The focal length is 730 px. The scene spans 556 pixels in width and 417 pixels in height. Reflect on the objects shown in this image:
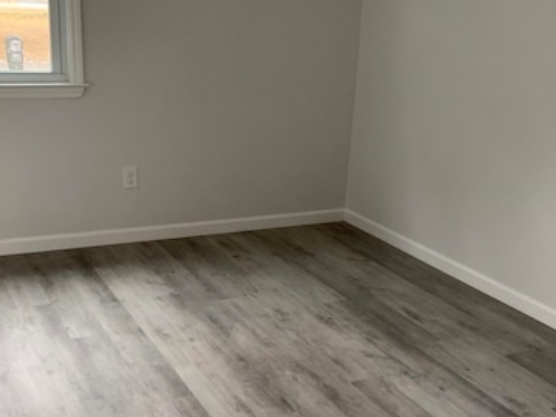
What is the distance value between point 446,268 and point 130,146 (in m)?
1.78

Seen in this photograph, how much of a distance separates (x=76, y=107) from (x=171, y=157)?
1.86 ft

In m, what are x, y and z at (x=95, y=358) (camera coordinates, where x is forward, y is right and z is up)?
(2.72, -0.69, -0.56)

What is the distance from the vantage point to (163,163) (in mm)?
4023

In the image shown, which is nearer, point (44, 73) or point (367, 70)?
point (44, 73)

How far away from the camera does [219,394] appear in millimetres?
2509

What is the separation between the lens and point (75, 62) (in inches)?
144

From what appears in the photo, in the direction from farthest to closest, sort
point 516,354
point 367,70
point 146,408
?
1. point 367,70
2. point 516,354
3. point 146,408

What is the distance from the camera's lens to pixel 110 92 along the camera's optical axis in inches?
150

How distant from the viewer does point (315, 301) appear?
133 inches

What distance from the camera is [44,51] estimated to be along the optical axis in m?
3.67

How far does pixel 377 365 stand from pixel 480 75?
1539mm

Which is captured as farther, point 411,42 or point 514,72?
point 411,42

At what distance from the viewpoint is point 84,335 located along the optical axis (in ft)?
9.52

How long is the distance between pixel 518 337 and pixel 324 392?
102cm

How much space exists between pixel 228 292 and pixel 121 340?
0.68 metres

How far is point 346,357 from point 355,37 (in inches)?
86.4

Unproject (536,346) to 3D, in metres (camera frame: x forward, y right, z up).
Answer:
(3.02, 1.08, -0.58)

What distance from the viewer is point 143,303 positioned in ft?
10.6

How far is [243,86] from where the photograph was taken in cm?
412

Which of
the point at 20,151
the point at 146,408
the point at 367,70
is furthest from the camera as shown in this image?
the point at 367,70

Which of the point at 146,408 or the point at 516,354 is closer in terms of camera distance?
the point at 146,408

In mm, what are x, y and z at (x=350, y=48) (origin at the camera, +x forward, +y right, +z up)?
(4367, 425, 925)
